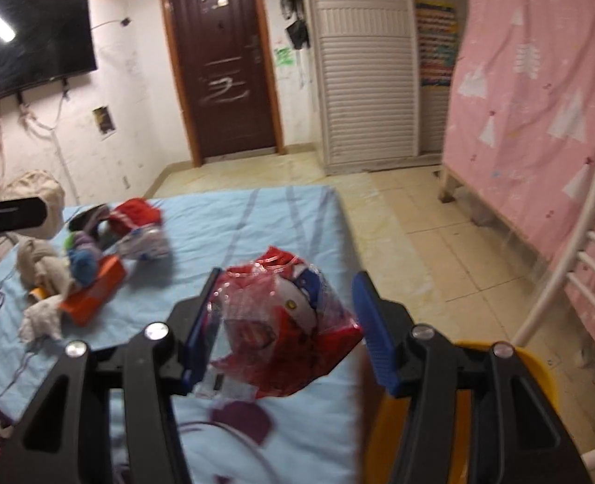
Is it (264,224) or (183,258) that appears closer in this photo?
(183,258)

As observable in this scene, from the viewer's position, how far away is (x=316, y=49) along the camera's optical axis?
5.113 feet

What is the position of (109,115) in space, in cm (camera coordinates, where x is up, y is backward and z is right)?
(85.7, -155.7, -133.1)

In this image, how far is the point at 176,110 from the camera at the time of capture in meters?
2.27

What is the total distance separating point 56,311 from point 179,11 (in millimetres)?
2698

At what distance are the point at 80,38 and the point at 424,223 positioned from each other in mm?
2347

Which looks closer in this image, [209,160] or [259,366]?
[259,366]

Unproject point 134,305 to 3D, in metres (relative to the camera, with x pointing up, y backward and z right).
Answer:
(-0.066, -0.244, -0.158)

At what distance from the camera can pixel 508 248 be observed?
1087mm

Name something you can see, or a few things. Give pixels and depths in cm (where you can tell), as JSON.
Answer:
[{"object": "beige ribbed knitted garment", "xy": [41, 265]}, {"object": "yellow bin", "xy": [535, 369]}, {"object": "white crumpled tissue", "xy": [41, 321]}, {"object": "red plastic wrapper", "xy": [285, 335], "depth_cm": 8.9}, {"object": "orange flat carton box", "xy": [96, 295], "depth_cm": 24.0}]

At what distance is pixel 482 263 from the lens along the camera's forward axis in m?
1.21

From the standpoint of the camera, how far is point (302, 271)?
105 millimetres

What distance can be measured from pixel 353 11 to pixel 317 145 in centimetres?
113.2

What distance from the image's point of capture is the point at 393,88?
174.0cm

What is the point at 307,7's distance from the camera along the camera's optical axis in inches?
54.39

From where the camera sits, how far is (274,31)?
75.83 inches

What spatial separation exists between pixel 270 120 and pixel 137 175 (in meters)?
1.29

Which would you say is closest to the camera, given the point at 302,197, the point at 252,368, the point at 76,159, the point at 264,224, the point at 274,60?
the point at 252,368
